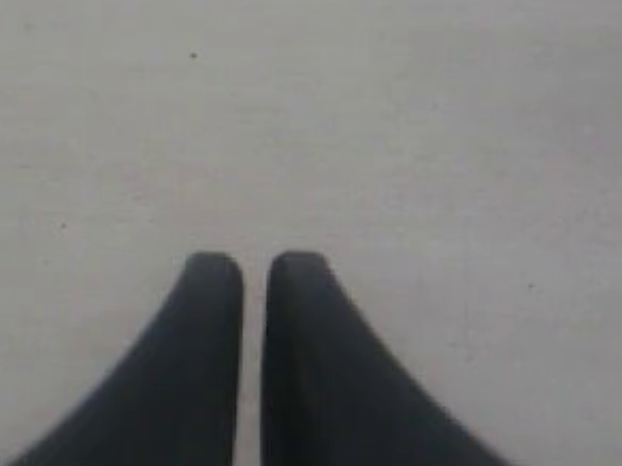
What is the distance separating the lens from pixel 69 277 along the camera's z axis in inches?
14.65

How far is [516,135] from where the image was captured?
0.460 m

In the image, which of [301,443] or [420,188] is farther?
[420,188]

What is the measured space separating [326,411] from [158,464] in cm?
1.5

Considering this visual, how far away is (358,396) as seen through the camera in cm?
8.4

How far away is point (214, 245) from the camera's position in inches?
15.35

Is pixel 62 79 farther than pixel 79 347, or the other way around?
pixel 62 79

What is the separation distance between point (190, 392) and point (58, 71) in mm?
409

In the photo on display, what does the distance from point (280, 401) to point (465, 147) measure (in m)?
0.365

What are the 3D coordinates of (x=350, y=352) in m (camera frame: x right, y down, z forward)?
(0.003, 0.010, 0.092)

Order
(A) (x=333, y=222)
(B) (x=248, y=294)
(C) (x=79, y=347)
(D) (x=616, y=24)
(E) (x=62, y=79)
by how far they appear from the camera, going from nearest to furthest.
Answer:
(B) (x=248, y=294) → (C) (x=79, y=347) → (A) (x=333, y=222) → (E) (x=62, y=79) → (D) (x=616, y=24)

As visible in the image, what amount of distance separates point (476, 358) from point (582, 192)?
109 mm

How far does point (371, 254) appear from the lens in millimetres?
393

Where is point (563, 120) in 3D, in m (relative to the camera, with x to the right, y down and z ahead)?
(0.113, -0.051, 0.472)

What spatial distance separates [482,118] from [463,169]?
42 millimetres

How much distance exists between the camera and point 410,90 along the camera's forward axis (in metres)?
0.480

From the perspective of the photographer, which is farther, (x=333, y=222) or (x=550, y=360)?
(x=333, y=222)

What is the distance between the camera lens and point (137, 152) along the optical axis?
1.404 feet

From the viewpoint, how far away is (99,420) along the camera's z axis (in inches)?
3.15

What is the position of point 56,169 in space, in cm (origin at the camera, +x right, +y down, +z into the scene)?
(-10.2, -2.5, 41.6)

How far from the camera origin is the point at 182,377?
0.086 meters

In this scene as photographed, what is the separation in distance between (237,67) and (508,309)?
0.180 meters

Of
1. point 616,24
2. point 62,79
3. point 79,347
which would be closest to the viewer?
point 79,347
